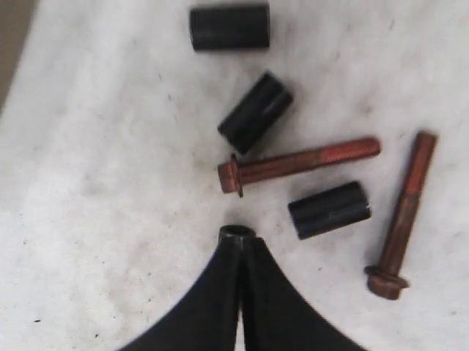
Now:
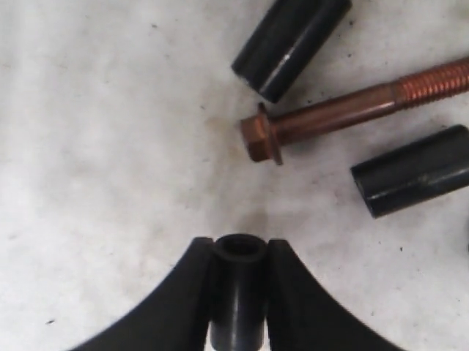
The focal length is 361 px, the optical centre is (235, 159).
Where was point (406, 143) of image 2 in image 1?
[325, 191]
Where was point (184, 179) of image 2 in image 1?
[172, 204]
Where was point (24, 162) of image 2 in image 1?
[51, 182]
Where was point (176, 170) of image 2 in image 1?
[167, 197]
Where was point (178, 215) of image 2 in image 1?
[163, 232]
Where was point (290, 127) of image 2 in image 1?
[251, 171]
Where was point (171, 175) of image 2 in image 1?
[163, 201]
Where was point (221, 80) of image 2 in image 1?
[209, 137]
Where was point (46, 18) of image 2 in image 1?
[95, 84]
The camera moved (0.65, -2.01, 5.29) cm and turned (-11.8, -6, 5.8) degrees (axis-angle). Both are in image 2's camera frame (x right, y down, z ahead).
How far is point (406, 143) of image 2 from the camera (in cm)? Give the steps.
In image 1: (325, 191)
Lens distortion: small
Corrected for the turn = (325, 191) rotated by (11.8, 6, -5.8) degrees = (366, 105)
Disparity in x = 366 − 406 = -40 px
Pixels from centre = 366 − 235 = 131 px
Depth = (focal length × move right − pixels from centre × move ahead) / disparity = (361 × 0.65 − 131 × 5.29) / (-40) = (234.65 − 692.99) / (-40) = -458.34 / (-40) = 11.5 cm
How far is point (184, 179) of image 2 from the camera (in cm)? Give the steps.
In image 1: (172, 204)
Lens distortion: small
Corrected for the turn = (172, 204) rotated by (11.8, 6, -5.8) degrees = (212, 133)
Disparity in y = 133 − 179 = -46 px
Pixels from centre = 133 − 159 = -26 px
Depth = (focal length × move down − pixels from centre × move ahead) / disparity = (361 × (-2.01) − (-26) × 5.29) / (-46) = (-725.61 − (-137.54)) / (-46) = -588.07 / (-46) = 12.8 cm
